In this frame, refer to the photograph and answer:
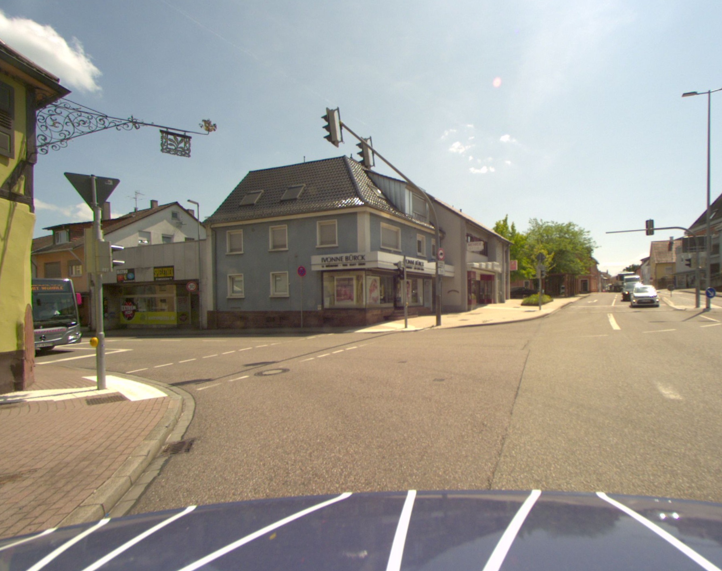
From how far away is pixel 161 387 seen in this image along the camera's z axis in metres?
8.99

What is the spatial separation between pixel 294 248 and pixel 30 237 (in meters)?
13.6

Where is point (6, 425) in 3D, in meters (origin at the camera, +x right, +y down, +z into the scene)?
(-5.26, 2.13, 6.28)

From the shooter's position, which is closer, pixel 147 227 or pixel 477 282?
pixel 477 282

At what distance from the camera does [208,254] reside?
25.2 meters

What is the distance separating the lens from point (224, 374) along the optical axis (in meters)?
9.88

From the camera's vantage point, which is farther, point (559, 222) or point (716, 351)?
point (559, 222)

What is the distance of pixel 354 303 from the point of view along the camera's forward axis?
20.7 metres

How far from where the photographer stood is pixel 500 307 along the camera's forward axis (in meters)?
27.4

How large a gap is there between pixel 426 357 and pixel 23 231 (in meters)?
9.17

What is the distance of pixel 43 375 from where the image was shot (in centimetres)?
1126

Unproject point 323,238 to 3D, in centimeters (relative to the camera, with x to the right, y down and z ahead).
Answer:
(-187, -259, 2124)

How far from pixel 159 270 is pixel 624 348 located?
91.3 feet

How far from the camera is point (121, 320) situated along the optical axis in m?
32.1

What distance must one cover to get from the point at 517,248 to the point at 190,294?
111ft

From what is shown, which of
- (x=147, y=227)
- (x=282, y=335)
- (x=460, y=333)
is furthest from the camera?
(x=147, y=227)

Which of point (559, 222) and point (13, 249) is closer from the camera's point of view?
point (13, 249)

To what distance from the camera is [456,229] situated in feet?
89.0

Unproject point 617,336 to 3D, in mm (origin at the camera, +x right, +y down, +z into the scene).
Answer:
(8992, 1760, 11598)

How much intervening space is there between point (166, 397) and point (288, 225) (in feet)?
50.4

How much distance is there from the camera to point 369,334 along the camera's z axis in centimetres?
1676

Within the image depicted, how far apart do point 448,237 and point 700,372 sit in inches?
862

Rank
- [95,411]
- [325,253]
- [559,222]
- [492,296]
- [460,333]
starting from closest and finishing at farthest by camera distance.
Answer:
[95,411] < [460,333] < [325,253] < [492,296] < [559,222]
